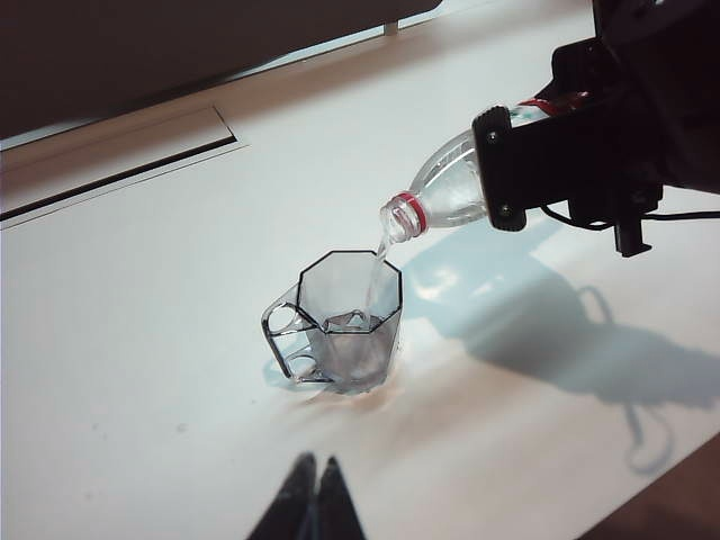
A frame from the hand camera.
Estimate the true distance between pixel (549, 77) and pixel (44, 163). No need to be exact.
about 0.69 metres
From the camera, how far is pixel (549, 77)? No need to be exact.
about 0.74 metres
Pixel (340, 471) — depth? No need to be exact.
about 0.39 metres
How far back from the lens is pixel (597, 495)? No need to be exact.
about 0.37 metres
How far is pixel (250, 134) from pixel (340, 471)? No need to be exact.
about 0.46 metres
Pixel (566, 109) and pixel (250, 134): which of them is farther from the lens?
pixel (250, 134)
Which is farther from the spot the photo was taken from, pixel (44, 163) or pixel (452, 452)?
pixel (44, 163)
